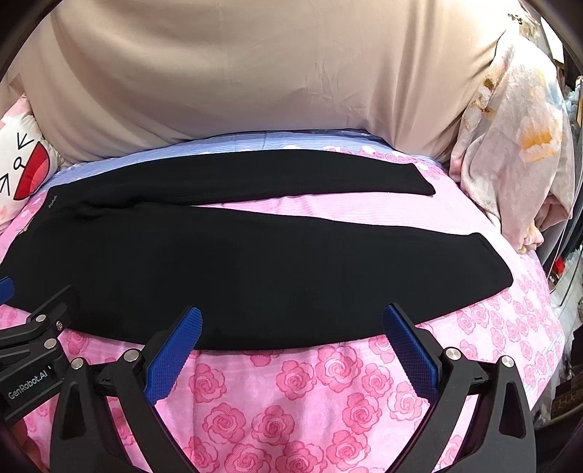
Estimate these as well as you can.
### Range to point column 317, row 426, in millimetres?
120

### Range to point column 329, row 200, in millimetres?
329

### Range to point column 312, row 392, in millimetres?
140

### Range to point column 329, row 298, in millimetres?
197

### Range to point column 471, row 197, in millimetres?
405

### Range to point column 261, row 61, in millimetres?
309

